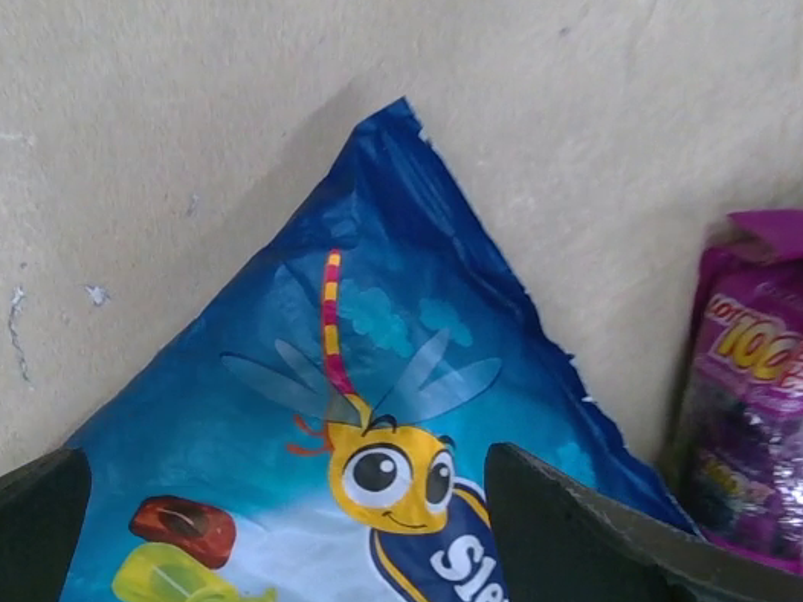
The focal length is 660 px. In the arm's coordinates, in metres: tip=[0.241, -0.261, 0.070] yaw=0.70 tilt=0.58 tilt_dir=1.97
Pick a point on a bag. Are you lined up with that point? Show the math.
Bag: at (286, 581)
Going straight down, the gripper lands at: (275, 423)
Offset right in the picture ~ 0.003 m
Offset up in the picture ~ -0.048 m
Picture right, in the arm's axes = (cos(yaw), sin(yaw)) = (cos(0.70), sin(0.70)) = (0.765, 0.644)
Picture up, in the arm's axes = (-sin(yaw), cos(yaw)) = (-0.644, 0.765)
Move = offset right * picture right + offset up * picture up = 0.003 * (0.765, 0.644) + (-0.048) * (-0.644, 0.765) = (0.033, -0.035) m
New position = tip + move = (0.241, -0.261) + (0.033, -0.035) = (0.274, -0.296) m
Length of the move = sqrt(0.033**2 + (-0.035)**2) = 0.048 m
Lined up (within 0.02 m)? 0.048 >= 0.02, so no
